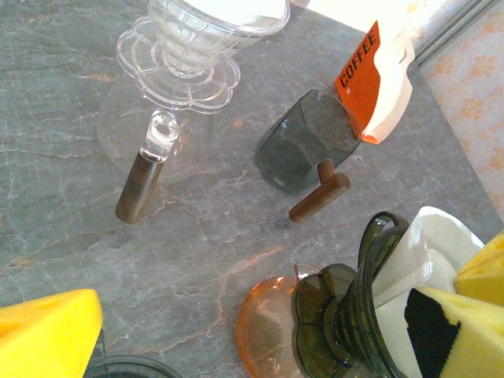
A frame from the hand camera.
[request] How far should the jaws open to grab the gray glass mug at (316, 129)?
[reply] 0.065 meters
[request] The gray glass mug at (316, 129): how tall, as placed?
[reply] 0.096 meters
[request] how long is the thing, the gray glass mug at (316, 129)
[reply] 0.123 meters
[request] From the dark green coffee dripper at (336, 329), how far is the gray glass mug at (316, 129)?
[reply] 0.192 meters
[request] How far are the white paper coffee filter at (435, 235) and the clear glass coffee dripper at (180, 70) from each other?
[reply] 0.209 meters
